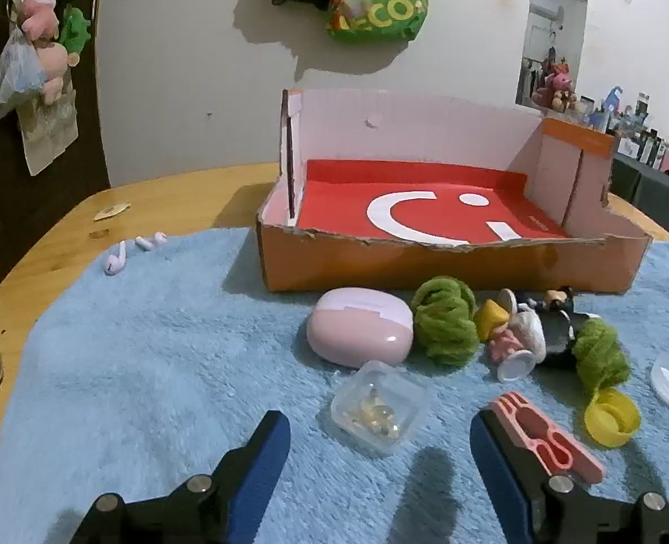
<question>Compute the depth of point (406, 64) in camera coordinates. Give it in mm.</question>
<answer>1128 mm</answer>
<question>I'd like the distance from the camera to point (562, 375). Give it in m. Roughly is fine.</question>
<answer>0.15 m</answer>
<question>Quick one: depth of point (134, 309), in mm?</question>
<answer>200 mm</answer>
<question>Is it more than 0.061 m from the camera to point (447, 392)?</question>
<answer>yes</answer>
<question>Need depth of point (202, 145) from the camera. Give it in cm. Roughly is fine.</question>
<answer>129 cm</answer>
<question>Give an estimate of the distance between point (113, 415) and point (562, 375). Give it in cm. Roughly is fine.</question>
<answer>23 cm</answer>
